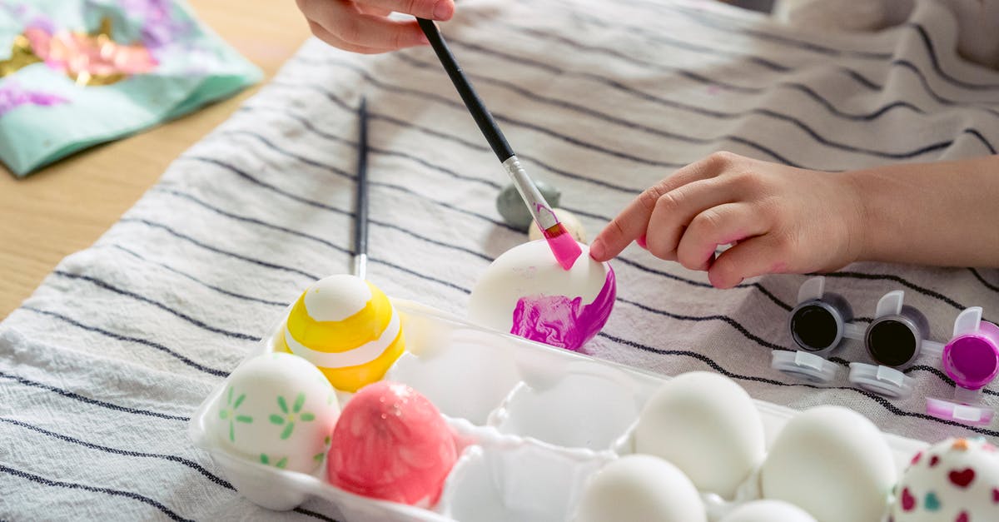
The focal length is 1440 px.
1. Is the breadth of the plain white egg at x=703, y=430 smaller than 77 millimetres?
yes
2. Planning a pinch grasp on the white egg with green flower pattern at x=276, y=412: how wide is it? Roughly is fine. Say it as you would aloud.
forty-one millimetres
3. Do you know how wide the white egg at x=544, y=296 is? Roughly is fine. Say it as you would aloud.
forty millimetres
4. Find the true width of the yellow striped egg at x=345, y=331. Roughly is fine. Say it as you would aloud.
forty-four millimetres
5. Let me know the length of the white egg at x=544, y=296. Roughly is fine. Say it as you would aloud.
fifty-six millimetres
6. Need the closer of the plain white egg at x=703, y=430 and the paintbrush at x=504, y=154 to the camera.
the plain white egg
